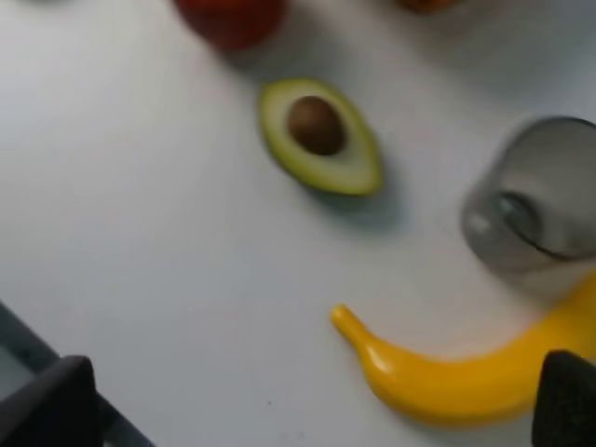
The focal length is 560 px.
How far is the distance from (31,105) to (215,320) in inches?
7.52

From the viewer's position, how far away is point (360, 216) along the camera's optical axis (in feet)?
1.19

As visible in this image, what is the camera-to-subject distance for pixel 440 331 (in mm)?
347

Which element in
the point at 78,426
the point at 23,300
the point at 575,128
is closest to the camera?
the point at 78,426

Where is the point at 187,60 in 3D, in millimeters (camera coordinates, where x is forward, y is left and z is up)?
(380, 74, 113)

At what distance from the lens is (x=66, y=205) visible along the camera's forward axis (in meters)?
0.36

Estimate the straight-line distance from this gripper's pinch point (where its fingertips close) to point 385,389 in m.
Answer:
0.20

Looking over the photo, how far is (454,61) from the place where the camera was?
1.244 ft

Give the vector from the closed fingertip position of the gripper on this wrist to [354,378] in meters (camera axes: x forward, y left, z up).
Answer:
(0.223, -0.030, -0.061)

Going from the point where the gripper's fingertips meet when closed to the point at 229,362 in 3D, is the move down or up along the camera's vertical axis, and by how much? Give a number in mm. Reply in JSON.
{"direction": "down", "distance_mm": 52}

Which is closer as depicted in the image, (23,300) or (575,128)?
(575,128)

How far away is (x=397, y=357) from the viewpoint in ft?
1.02

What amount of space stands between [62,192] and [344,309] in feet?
0.65

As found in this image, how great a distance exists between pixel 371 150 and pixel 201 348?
15.8 cm

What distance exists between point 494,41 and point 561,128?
0.13 meters

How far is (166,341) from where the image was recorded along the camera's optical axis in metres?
0.35

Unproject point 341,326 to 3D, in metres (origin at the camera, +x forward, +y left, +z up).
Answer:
(0.330, -0.026, -0.058)

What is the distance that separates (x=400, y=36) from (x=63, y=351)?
0.30 meters

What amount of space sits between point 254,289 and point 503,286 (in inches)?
6.09

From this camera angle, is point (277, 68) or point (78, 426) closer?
point (78, 426)

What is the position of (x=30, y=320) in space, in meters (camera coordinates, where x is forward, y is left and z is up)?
(0.352, 0.166, -0.058)

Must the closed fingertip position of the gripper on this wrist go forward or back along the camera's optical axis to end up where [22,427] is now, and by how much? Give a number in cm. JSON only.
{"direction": "back", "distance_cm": 2.9}

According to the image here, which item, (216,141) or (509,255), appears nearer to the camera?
(509,255)

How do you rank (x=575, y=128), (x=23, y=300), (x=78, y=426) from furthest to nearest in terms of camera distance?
(x=23, y=300) > (x=575, y=128) > (x=78, y=426)

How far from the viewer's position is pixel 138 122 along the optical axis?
0.37 meters

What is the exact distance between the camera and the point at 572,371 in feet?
0.34

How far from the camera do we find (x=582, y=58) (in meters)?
0.38
